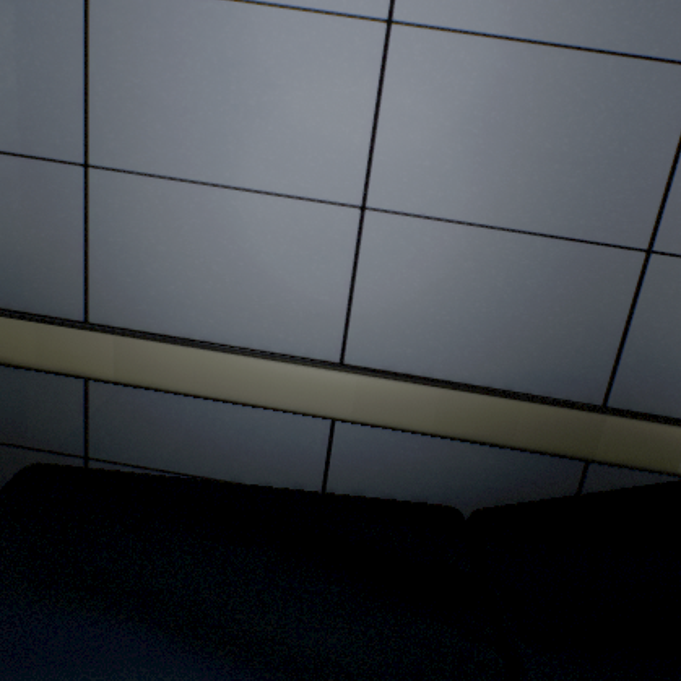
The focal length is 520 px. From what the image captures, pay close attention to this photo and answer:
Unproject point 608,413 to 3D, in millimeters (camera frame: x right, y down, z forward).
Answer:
(798, 211, 1535)

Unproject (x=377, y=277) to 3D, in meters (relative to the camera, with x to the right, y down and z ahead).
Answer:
(0.11, -0.19, 1.52)

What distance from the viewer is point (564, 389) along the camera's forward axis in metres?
1.58

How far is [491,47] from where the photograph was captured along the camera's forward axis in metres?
1.28

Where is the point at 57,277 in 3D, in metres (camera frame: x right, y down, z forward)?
(-0.87, -0.20, 1.63)

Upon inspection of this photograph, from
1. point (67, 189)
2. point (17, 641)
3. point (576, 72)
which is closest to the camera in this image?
point (17, 641)

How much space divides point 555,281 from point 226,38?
1.13 metres

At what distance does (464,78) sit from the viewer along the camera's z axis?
131 centimetres

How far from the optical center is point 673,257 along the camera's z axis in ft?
4.62

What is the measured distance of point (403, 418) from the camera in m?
1.61

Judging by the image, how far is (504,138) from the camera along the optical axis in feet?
4.43

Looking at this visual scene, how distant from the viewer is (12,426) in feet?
6.04

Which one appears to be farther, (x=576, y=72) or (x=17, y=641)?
(x=576, y=72)

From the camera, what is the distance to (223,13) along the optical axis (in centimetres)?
132

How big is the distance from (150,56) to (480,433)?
1437 millimetres

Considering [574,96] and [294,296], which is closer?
[574,96]

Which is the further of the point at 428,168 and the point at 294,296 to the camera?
the point at 294,296

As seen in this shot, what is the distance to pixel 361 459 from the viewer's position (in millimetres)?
1738

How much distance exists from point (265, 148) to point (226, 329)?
0.56 m

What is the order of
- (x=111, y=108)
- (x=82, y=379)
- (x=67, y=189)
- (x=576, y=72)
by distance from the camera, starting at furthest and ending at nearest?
(x=82, y=379) > (x=67, y=189) > (x=111, y=108) > (x=576, y=72)

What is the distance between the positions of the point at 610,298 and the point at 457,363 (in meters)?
0.48

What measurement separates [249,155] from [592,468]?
142 centimetres

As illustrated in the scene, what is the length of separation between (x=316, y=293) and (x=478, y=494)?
0.85 meters
